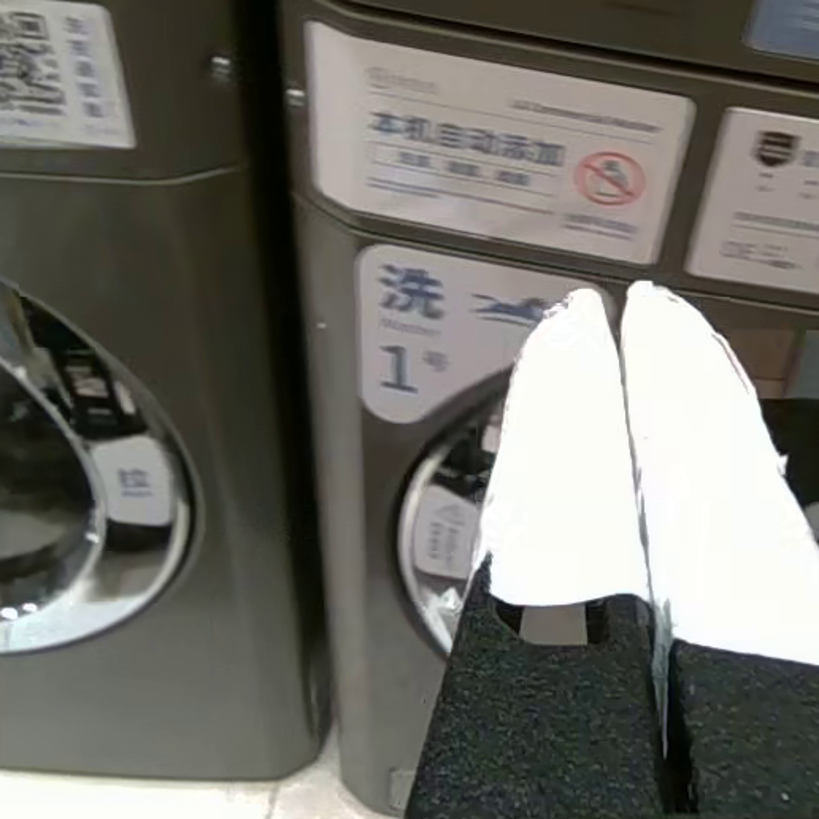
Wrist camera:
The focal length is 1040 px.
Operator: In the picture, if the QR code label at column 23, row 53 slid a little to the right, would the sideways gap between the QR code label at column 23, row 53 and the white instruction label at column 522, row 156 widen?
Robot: No
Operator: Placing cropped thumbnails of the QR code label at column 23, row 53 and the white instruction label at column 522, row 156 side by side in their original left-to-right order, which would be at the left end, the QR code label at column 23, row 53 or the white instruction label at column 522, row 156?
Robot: The QR code label
